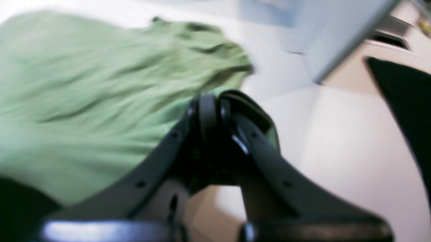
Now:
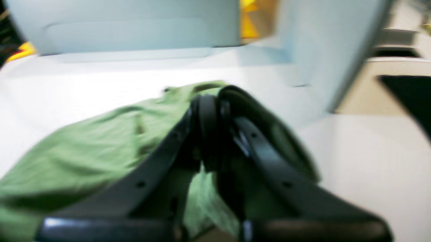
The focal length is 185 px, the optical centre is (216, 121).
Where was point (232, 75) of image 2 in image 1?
[229, 24]
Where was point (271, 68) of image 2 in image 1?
[270, 26]
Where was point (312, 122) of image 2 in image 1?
[299, 89]
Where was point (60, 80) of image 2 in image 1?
out of view
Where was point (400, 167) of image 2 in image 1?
[365, 142]
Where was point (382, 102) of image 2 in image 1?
[364, 83]
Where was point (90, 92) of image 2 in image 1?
[57, 9]
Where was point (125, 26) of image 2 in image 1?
out of view
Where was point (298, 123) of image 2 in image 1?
[286, 88]
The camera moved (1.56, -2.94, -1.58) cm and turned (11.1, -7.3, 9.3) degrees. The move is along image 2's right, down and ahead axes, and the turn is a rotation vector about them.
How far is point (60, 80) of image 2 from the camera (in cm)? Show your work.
Same point in image 1: out of view, so can't triangulate
Estimated depth ≈ 54.2 cm
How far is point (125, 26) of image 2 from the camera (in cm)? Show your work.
Same point in image 1: out of view, so can't triangulate
Estimated depth ≈ 59.6 cm
